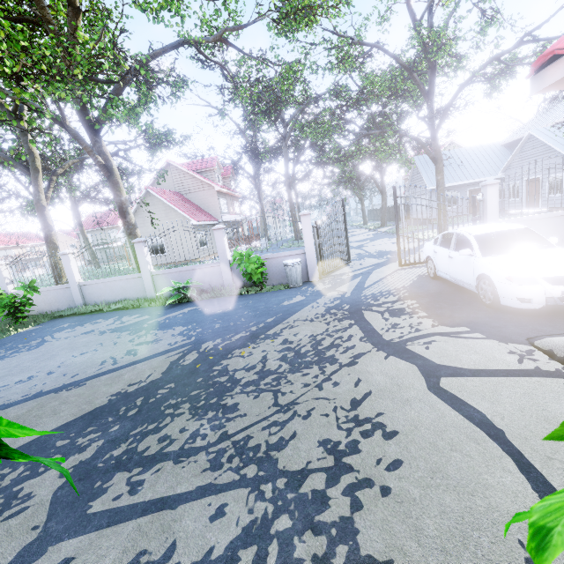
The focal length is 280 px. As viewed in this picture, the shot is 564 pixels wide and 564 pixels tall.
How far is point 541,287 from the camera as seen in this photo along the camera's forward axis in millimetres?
4691

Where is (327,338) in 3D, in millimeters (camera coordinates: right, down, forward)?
(872, 1092, 5418)

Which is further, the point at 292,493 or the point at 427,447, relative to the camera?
the point at 427,447

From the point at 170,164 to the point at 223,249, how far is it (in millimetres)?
20768

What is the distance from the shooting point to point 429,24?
46.6 ft

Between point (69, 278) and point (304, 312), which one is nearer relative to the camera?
point (304, 312)

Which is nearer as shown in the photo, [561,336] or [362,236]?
[561,336]

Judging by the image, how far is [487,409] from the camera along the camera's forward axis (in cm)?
303

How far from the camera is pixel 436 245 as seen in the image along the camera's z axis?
26.0 feet

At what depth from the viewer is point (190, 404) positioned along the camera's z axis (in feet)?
13.1

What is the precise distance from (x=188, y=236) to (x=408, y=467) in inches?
906

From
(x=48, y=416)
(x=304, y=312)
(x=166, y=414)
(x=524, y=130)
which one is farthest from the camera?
(x=524, y=130)

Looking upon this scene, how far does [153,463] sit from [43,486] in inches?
44.8

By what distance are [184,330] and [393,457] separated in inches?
233

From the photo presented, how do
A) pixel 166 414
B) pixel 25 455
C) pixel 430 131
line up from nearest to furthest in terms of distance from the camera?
1. pixel 25 455
2. pixel 166 414
3. pixel 430 131

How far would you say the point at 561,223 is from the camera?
31.0ft

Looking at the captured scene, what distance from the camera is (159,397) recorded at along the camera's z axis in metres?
4.32

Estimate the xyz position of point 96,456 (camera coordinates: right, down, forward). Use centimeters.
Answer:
(-215, 202, 326)

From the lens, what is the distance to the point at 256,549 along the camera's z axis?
6.77 feet

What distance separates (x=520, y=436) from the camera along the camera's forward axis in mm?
2637

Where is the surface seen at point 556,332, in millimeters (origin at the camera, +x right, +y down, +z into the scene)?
(4209, 777, 4324)

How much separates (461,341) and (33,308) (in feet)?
52.1

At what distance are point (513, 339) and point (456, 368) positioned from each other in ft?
4.32
